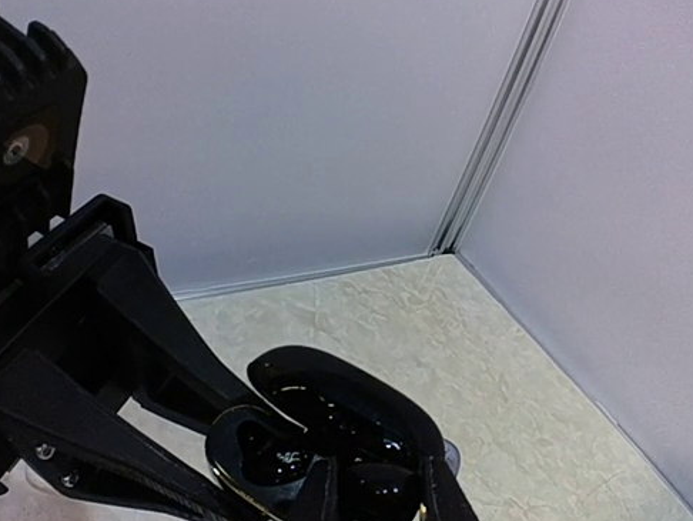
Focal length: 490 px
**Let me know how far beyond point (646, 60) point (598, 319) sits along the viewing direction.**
Estimated 11.8 cm.

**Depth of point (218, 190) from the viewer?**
53.6 cm from the camera.

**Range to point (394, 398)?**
It's about 11.0 cm away.

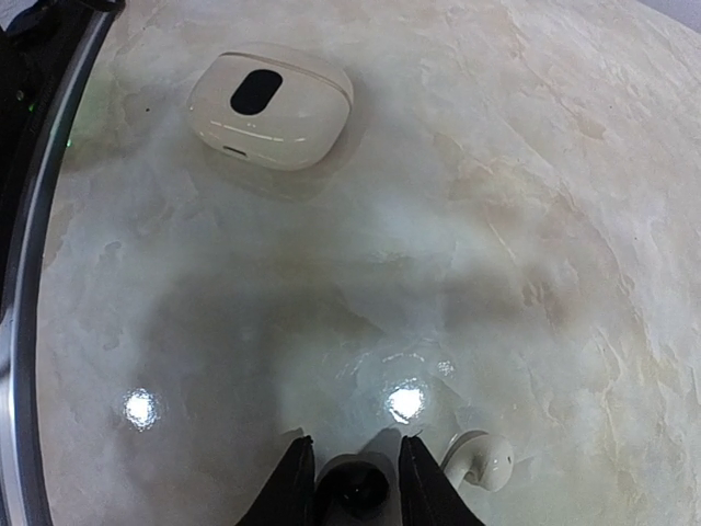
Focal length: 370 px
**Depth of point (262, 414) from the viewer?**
9.9 cm from the camera.

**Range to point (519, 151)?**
It's about 13.7 cm away.

